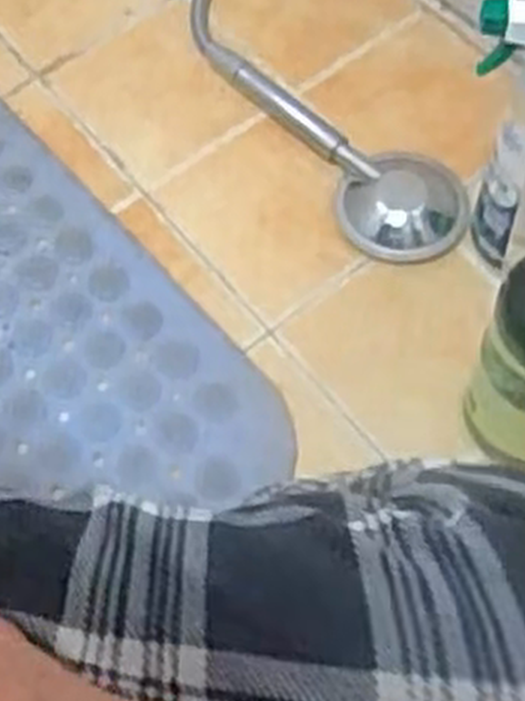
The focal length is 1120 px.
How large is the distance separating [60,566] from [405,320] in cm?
53.3

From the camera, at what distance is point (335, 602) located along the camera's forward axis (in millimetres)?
283

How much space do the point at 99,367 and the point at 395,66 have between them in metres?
0.337

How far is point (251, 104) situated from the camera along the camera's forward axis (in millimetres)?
874

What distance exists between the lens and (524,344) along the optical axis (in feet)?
2.111

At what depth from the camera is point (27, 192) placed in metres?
0.836

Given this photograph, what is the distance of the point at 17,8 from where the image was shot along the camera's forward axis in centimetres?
92.6

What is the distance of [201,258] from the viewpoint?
818 mm

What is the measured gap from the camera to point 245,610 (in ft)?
0.932

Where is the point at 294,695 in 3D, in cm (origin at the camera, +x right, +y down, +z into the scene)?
(0.6, 7.6, 27.2)

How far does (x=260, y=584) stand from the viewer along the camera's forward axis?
0.947 ft

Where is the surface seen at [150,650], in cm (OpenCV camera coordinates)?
(-2.7, 7.0, 28.1)

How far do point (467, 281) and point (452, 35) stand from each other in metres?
0.226

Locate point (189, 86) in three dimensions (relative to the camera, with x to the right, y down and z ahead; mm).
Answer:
(-58, -210, 880)

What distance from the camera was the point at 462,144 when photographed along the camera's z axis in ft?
2.827

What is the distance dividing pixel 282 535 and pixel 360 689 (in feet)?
0.152

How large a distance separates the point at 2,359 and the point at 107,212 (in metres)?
0.135

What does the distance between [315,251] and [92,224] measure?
16.7cm
